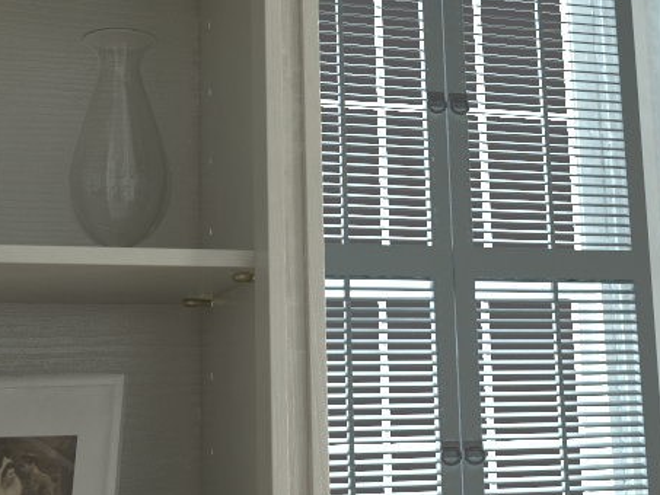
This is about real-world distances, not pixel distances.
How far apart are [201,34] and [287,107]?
40 centimetres

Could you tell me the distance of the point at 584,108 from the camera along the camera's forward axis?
2637mm

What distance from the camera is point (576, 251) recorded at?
257cm

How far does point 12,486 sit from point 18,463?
2 centimetres

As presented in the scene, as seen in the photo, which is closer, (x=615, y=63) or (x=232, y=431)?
(x=232, y=431)

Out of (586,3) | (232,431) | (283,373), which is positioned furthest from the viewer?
(586,3)

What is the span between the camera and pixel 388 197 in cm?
246

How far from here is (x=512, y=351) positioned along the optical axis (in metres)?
2.50

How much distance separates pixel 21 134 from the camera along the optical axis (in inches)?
57.9

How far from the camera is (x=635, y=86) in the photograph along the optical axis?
2668mm

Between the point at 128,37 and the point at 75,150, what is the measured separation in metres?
0.13

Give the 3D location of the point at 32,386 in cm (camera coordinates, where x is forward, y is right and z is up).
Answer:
(127, -29, -14)

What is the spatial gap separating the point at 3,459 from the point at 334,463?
3.83ft

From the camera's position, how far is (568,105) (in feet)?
8.88

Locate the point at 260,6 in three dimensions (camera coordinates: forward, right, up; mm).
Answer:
(1188, -65, 224)

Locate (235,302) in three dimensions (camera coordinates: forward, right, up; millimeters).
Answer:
(1347, -99, -56)

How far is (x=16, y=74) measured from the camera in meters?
1.48

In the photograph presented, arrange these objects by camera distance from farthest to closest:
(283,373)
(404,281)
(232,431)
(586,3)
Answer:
1. (586,3)
2. (404,281)
3. (232,431)
4. (283,373)

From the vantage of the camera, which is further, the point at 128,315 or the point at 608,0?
the point at 608,0

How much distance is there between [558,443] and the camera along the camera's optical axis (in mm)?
2619

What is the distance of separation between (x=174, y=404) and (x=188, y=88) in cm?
37

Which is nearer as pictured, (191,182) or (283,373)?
(283,373)

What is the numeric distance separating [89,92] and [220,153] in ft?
0.63
